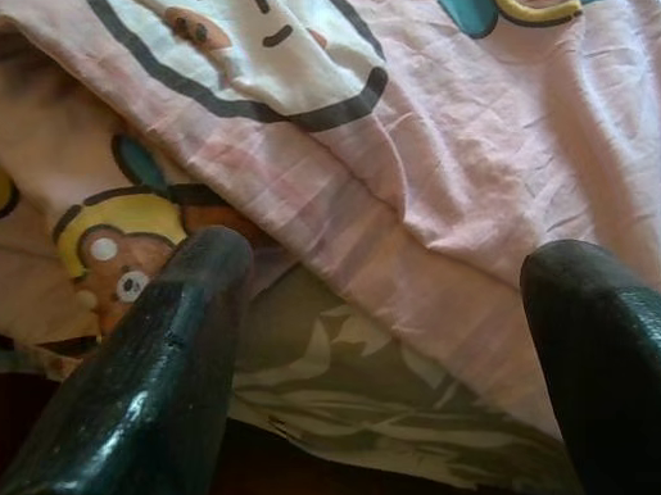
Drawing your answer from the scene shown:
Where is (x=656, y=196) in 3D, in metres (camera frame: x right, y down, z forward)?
(0.171, -0.027, 0.265)

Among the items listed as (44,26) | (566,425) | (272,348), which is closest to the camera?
(566,425)

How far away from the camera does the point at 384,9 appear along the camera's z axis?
1.046ft

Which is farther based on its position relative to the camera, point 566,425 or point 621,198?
point 621,198

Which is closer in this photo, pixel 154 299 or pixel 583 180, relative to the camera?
pixel 154 299

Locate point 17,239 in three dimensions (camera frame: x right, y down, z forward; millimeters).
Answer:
(-153, -4, 257)

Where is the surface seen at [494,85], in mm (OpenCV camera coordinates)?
(99, -99, 307)

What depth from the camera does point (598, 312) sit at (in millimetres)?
72

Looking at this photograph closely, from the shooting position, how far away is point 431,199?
27.4 cm

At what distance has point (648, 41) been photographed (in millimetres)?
317

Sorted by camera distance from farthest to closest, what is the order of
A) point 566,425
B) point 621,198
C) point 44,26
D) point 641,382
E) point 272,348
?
1. point 272,348
2. point 621,198
3. point 44,26
4. point 566,425
5. point 641,382

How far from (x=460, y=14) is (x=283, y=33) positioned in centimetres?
13.3

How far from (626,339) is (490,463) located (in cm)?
38.5

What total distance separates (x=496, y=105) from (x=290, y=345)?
0.613 feet

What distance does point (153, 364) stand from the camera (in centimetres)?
6.1

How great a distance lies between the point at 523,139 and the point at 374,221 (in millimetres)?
101

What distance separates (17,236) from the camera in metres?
0.258

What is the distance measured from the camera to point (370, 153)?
266mm

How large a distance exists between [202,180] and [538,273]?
175 millimetres

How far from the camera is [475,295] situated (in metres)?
0.269

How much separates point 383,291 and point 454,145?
0.299 feet

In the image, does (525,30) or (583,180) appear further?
(525,30)

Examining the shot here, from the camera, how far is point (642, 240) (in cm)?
25.8
